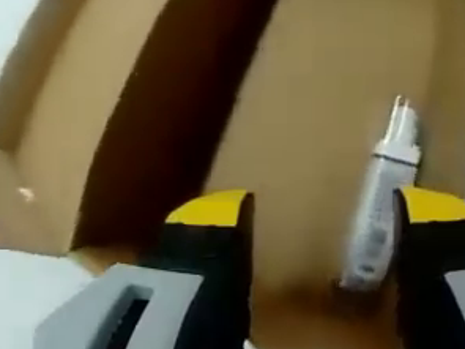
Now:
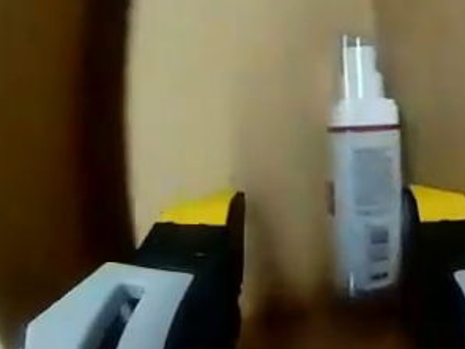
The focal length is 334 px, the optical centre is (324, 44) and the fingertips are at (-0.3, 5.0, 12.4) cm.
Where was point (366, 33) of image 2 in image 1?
[416, 100]
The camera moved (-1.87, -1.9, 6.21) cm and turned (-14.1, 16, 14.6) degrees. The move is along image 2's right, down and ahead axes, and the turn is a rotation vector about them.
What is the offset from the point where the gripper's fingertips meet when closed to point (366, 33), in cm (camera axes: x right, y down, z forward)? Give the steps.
In image 1: (416, 100)
Lens distortion: too large to triangulate
Estimated depth ≈ 16.8 cm
Right of the camera = (x - centre x) * depth / focal length = (366 - 324) * 16.8 / 334 = 2.1 cm
Down from the camera = (y - centre y) * depth / focal length = (33 - 44) * 16.8 / 334 = -0.6 cm
Offset = (right, down, depth) - fingertips = (2.1, -0.6, 16.8) - (-0.3, 5.0, 12.4) = (2.4, -5.6, 4.4) cm
Between the fingers? no
